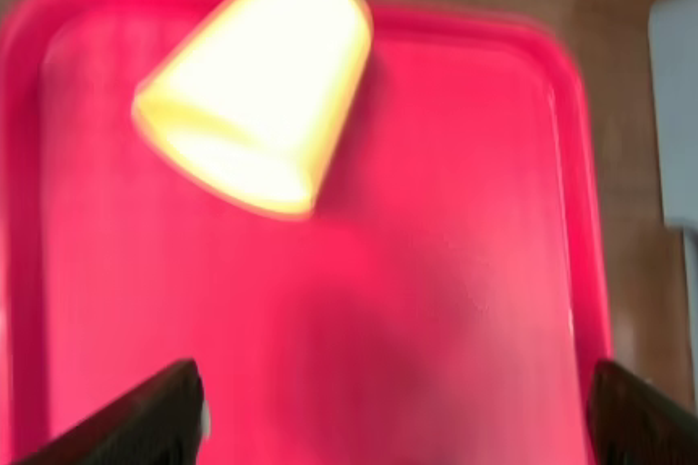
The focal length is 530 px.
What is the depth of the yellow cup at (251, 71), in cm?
19.4
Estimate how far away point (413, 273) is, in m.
0.275
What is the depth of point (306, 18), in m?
0.203
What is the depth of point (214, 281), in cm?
23.3
